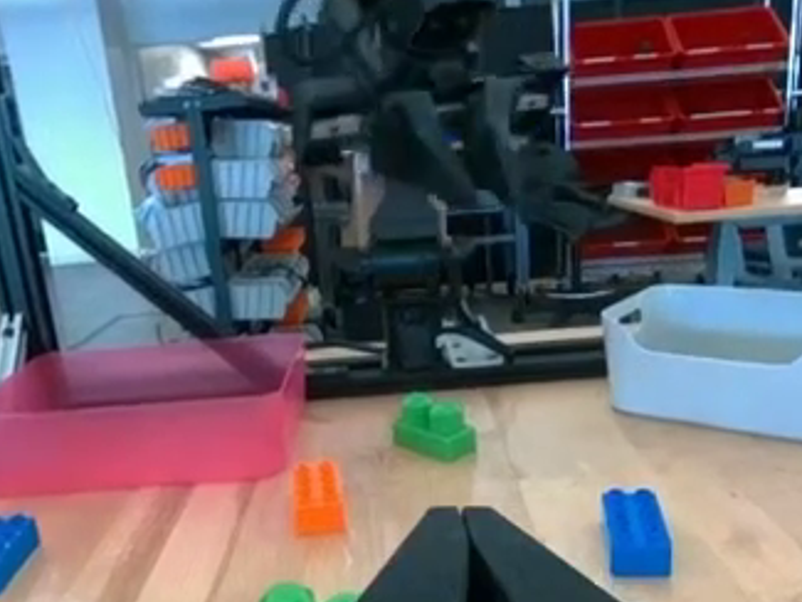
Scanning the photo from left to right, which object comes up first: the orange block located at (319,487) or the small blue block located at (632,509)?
the orange block

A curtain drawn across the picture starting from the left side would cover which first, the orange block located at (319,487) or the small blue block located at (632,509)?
the orange block

